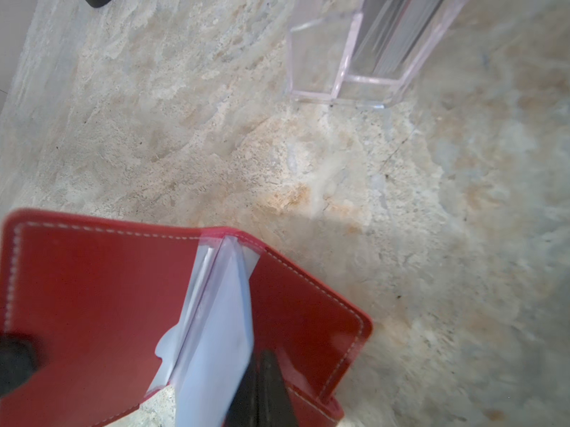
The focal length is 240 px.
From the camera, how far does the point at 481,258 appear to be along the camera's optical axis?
0.108 meters

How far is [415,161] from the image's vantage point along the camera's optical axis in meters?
0.126

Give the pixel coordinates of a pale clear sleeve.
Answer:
(214, 333)

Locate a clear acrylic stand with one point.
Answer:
(373, 55)

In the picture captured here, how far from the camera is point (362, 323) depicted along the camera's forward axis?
0.114 meters

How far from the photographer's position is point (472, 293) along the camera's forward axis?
10.7cm

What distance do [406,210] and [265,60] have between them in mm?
132

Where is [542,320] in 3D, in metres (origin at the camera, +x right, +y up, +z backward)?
(0.095, -0.038, -0.098)

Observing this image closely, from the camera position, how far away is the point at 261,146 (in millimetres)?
160

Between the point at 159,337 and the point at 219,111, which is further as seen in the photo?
the point at 219,111

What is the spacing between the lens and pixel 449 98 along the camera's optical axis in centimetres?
12.6

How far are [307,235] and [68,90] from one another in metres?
0.364

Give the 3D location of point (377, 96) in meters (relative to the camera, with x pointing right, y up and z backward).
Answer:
(0.045, 0.055, -0.131)

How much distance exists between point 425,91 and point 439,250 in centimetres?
7.4

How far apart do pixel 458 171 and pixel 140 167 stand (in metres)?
0.224

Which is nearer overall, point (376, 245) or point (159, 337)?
point (159, 337)

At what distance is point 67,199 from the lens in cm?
24.3

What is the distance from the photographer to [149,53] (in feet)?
0.763

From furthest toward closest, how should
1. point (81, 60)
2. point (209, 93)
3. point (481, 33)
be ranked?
point (81, 60) > point (209, 93) > point (481, 33)
